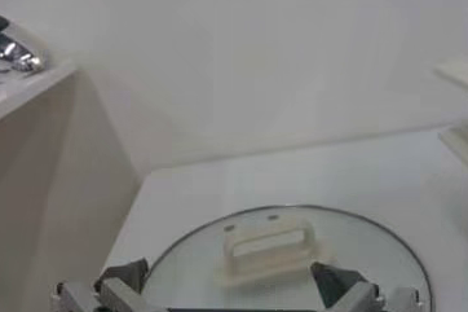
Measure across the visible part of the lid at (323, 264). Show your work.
True size ≈ 27.2 cm
Opposite edges: (170, 249), (426, 275)
Size in the image = √((426 − 170)² + (275 − 249)²) = 257 px
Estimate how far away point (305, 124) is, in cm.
68.2
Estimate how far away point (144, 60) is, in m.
0.654
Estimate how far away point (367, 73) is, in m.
0.641
